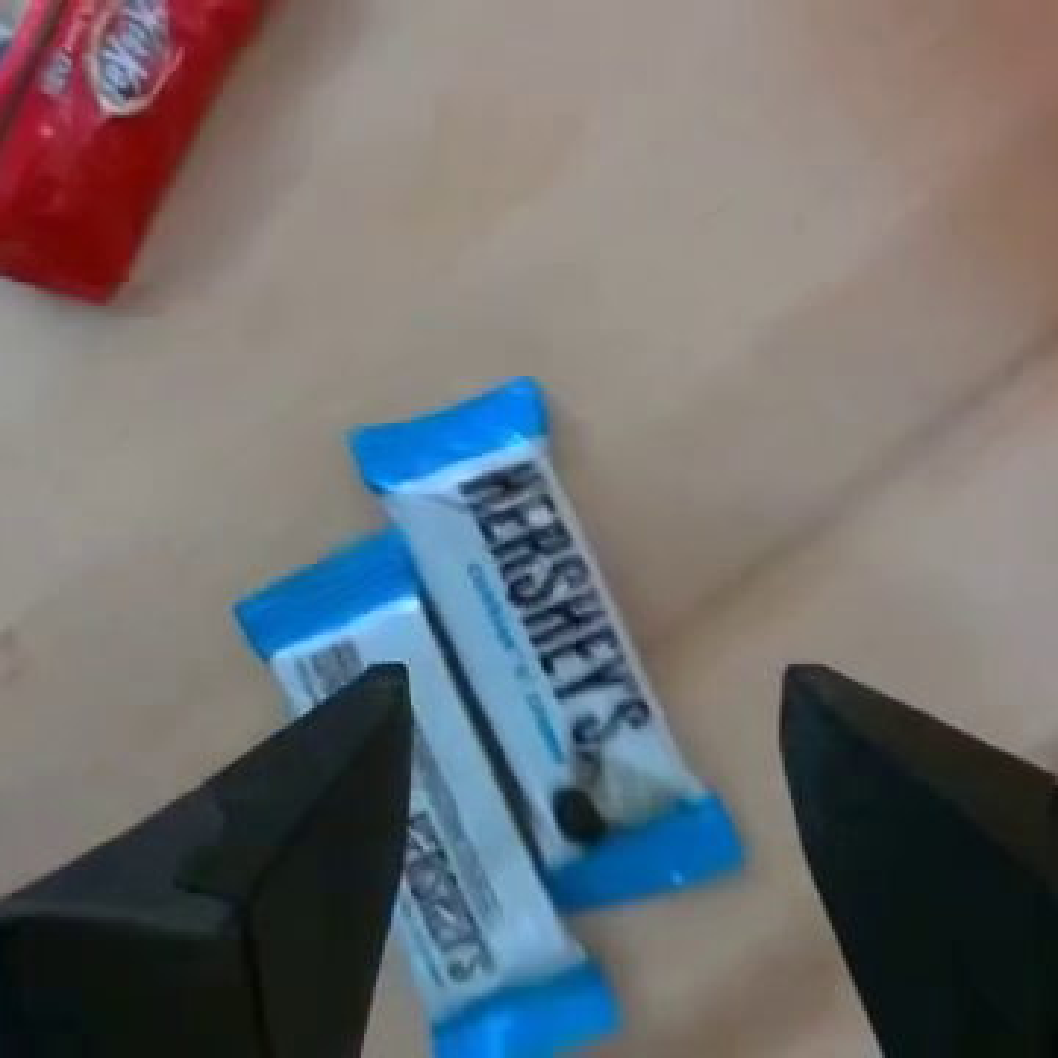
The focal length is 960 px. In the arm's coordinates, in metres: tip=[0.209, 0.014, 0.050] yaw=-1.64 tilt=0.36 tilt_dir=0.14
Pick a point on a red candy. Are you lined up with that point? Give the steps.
Red candy: pixel (98, 92)
Going straight down, the gripper lands at: (598, 649)
Gap right in the image ≈ -0.086 m
Gap up in the image ≈ 0.095 m
Image right, in the arm's axes = (cos(yaw), sin(yaw)) = (cos(-1.64), sin(-1.64)) = (-0.069, -0.998)
Image up, in the arm's axes = (-sin(yaw), cos(yaw)) = (0.998, -0.069)
Move = gap right × image right + gap up × image up = -0.086 × (-0.069, -0.998) + 0.095 × (0.998, -0.069) = (0.101, 0.079) m
Goal = tip + move = (0.209, 0.014) + (0.101, 0.079) = (0.310, 0.093) m
Distance to move = √(0.101² + 0.079²) = 0.128 m
Lined up (within 0.02 m)? 0.128 ≥ 0.02, so no
